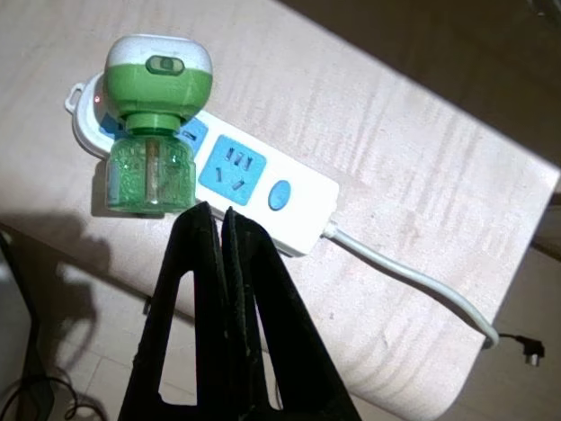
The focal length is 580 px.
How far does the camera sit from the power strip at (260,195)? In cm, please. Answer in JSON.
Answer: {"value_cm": 37.6}
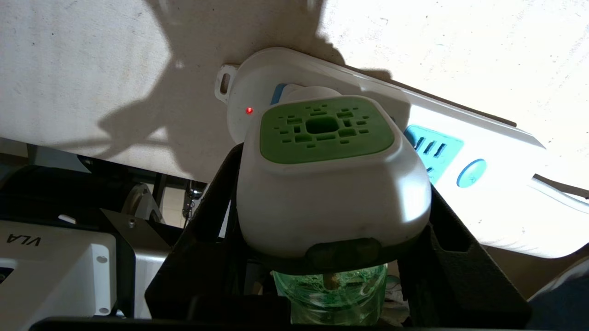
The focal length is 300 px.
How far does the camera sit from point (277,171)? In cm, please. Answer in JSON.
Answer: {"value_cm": 7.4}
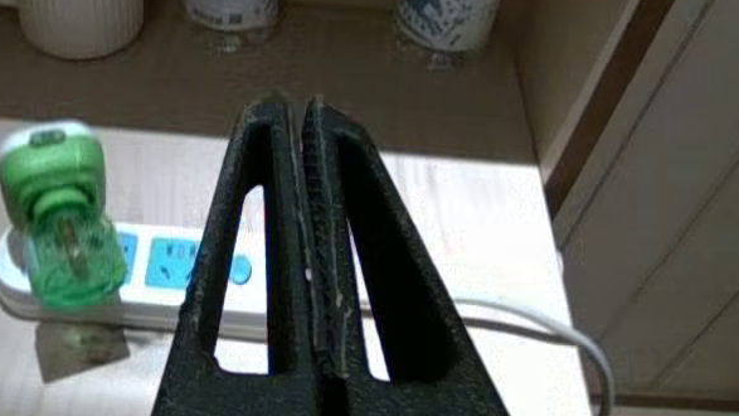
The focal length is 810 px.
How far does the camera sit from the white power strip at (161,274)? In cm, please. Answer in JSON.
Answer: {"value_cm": 44.2}
